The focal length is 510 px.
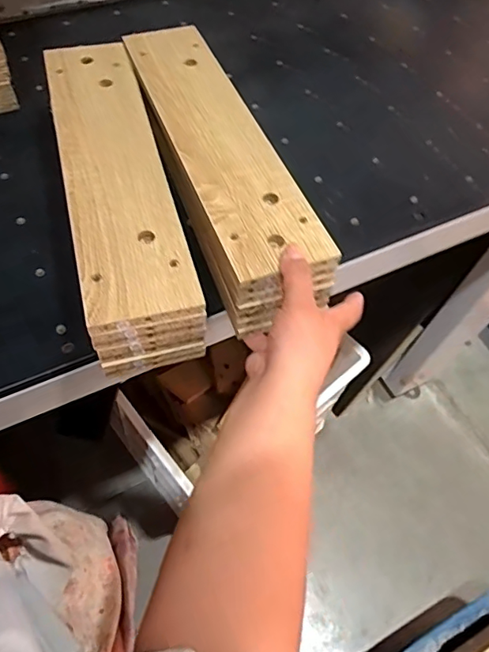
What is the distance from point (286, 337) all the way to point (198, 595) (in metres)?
0.18

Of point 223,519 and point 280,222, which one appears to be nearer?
point 223,519

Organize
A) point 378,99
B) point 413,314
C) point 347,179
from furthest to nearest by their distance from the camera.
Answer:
point 413,314, point 378,99, point 347,179

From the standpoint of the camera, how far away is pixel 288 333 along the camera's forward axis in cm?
38.9

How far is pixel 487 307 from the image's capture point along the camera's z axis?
110.5 cm

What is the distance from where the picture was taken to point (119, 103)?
0.51m

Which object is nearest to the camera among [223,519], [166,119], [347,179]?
[223,519]

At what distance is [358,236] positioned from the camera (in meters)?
0.56

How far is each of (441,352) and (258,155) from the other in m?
0.90

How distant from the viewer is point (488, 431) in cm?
147.1

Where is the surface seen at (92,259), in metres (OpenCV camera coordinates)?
(-0.123, -0.054, 0.399)

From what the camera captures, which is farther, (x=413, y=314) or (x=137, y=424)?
(x=413, y=314)

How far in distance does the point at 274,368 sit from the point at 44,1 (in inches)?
28.39

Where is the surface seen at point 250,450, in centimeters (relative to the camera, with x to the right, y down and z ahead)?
(0.3, 8.2, 35.0)

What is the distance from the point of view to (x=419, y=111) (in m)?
0.69

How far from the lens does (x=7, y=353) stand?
0.45 meters

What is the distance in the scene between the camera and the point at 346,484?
1326 mm

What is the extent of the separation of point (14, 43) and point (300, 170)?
0.49 m

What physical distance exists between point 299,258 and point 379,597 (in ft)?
3.57

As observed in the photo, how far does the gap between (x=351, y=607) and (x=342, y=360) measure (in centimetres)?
57.1

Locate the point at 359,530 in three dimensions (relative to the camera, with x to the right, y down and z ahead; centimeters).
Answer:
(26.7, 48.3, 128.7)

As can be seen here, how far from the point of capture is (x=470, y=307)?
1064 mm
